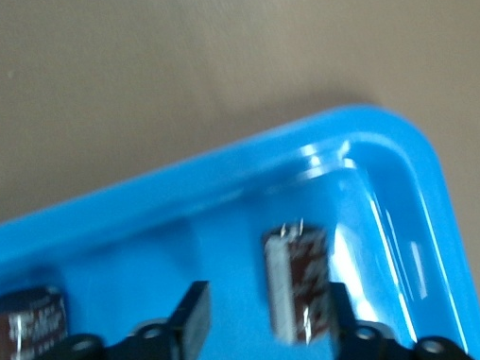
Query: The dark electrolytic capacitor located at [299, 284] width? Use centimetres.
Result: The dark electrolytic capacitor located at [299, 284]: about 2.5 cm.
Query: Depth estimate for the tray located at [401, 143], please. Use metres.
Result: The camera is 0.146 m from the tray located at [401, 143].
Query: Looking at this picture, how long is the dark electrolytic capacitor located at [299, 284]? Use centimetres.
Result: It measures roughly 4.9 cm.
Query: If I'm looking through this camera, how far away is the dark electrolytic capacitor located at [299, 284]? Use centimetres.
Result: Roughly 14.5 cm from the viewpoint.
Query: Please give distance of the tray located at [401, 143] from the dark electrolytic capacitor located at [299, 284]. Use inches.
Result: Approximately 2.7 in.
